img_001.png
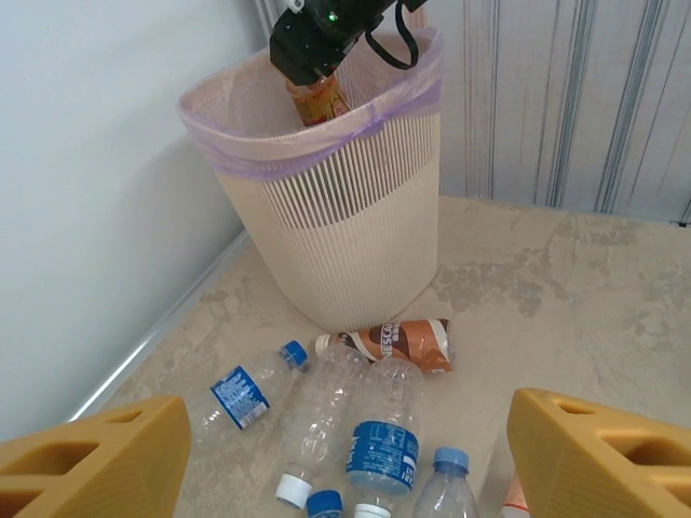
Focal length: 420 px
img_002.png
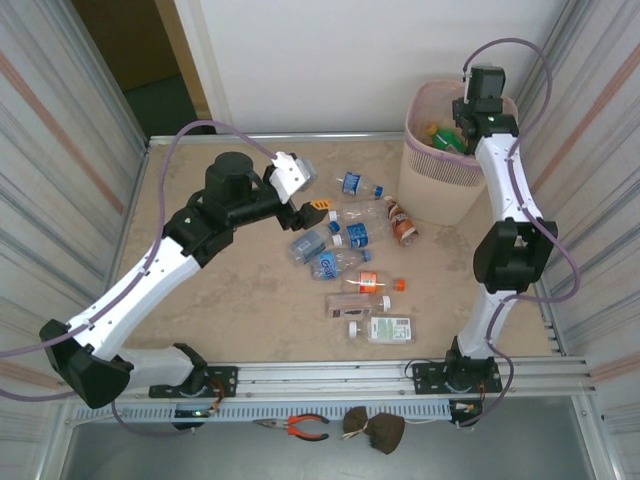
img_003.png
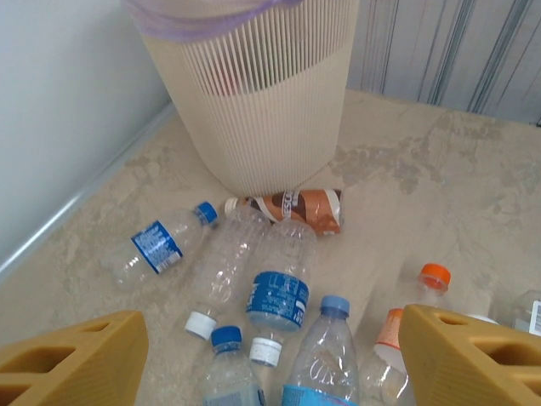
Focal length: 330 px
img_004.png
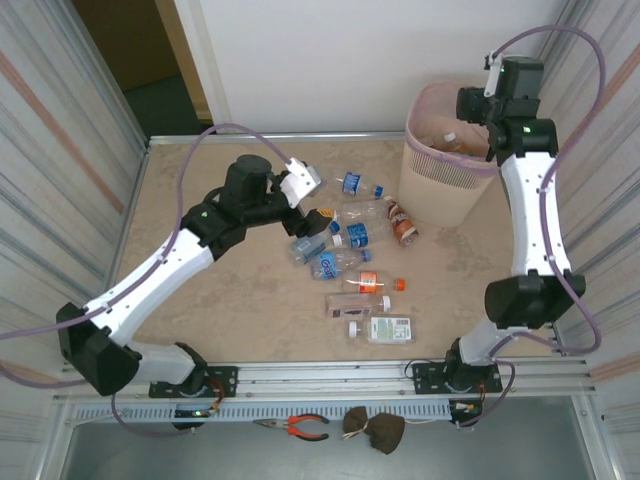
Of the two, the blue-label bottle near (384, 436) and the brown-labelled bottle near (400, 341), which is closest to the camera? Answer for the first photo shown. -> The closer one is the blue-label bottle.
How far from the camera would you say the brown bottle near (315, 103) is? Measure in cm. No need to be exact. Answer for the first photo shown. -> Approximately 45 cm.
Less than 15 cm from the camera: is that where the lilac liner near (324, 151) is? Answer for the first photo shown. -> nope
